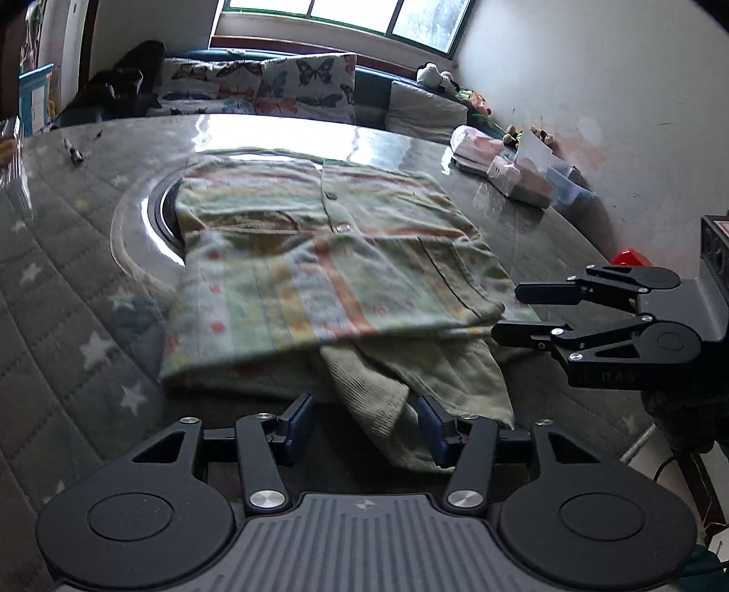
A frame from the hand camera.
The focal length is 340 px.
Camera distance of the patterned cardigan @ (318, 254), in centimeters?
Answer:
I'd estimate 24 centimeters.
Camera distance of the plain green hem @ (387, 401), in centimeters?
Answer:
I'd estimate 16 centimeters.
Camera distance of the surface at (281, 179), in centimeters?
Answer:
I'd estimate 35 centimeters.
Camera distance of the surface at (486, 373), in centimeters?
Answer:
I'd estimate 21 centimeters.
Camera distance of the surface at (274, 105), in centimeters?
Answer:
I'd estimate 152 centimeters.
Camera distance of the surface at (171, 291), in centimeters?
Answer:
I'd estimate 20 centimeters.
